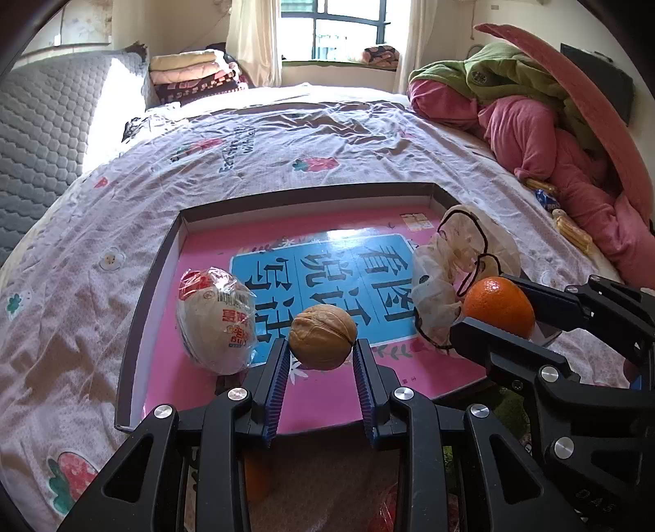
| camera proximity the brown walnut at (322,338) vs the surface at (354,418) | The brown walnut at (322,338) |
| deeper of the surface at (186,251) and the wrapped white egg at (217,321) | The surface at (186,251) |
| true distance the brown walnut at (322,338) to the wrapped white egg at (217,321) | 0.058 m |
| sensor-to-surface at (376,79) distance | 2.094 m |
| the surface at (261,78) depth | 1.719 m |
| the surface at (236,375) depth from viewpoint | 0.146 m |
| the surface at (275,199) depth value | 0.255 m |
